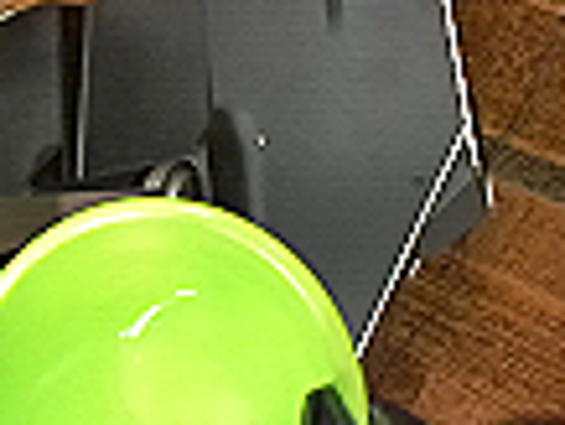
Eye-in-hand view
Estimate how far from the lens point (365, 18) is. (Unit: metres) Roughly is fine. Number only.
0.42
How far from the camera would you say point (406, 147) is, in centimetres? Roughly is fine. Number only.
41
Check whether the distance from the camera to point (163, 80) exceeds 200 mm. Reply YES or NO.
YES
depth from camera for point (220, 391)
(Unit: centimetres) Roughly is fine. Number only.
16
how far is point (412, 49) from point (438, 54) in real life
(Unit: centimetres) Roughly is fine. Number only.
2
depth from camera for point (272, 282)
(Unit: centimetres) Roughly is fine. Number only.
15
